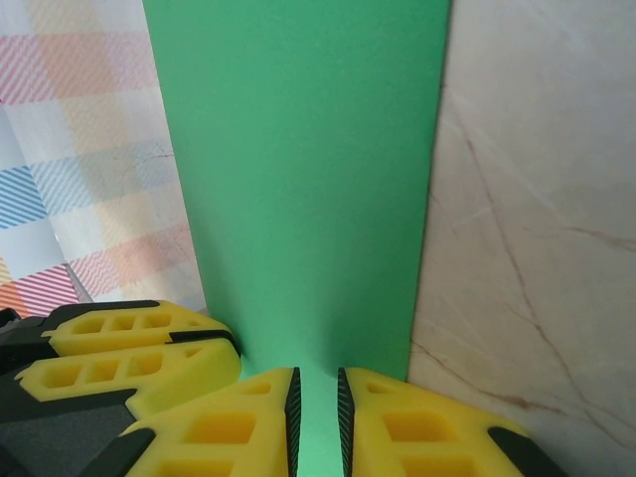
Which lies at a shorter distance from the camera: pixel <190, 216> or pixel <355, 344>? Pretty sure it's pixel <355, 344>.
Relative to the camera, is pixel <576, 188> nearer than pixel <107, 174>? Yes or no? yes
Give me the depth of pixel <191, 240>. Use cm. About 14.8 centimetres from the camera.
How far from pixel <191, 240> is pixel <190, 216>, in cm? Looks like 1.3 centimetres.
Order pixel <16, 91> and pixel <603, 389> by distance to the camera: which is closest? Going with pixel <603, 389>.
How far apart are pixel <107, 174> and pixel <576, 188> in real space, point to point, in cm? Just about 22.1 centimetres.
